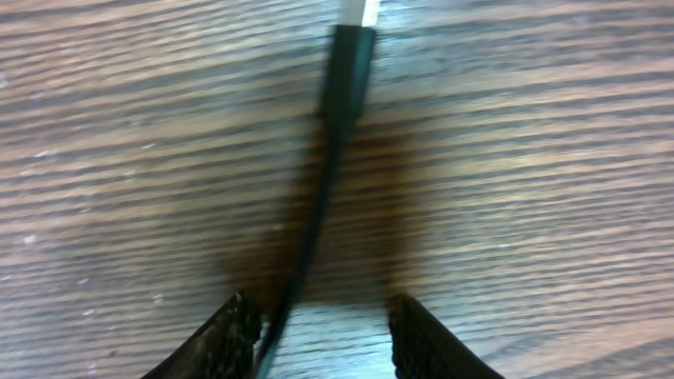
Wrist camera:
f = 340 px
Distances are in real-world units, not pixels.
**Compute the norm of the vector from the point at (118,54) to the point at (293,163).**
The point at (293,163) lies at a distance from the point at (118,54) of about 52 millimeters.

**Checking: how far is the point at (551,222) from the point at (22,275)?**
The straight-line distance between the point at (551,222) and the point at (22,275) is 152 millimeters.

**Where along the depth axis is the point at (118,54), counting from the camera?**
Judging by eye, the point at (118,54) is 85 millimeters from the camera.

